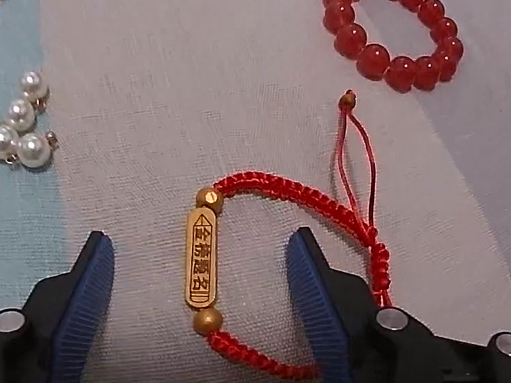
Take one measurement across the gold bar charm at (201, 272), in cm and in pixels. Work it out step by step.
Real size ≈ 3.0 cm
Endpoints: (201, 206), (201, 309)
Size in the image = 309 - 206 = 103 px
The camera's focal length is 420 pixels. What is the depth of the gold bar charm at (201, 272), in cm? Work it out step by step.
Depth = focal length * real size / size in the image = 420 * 3.0 / 103 = 12.2 cm
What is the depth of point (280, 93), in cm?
15.5
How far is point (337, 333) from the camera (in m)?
0.08
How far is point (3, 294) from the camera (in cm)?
11.1
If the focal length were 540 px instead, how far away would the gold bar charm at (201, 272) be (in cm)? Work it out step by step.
Depth = focal length * real size / size in the image = 540 * 3.0 / 103 = 15.7 cm
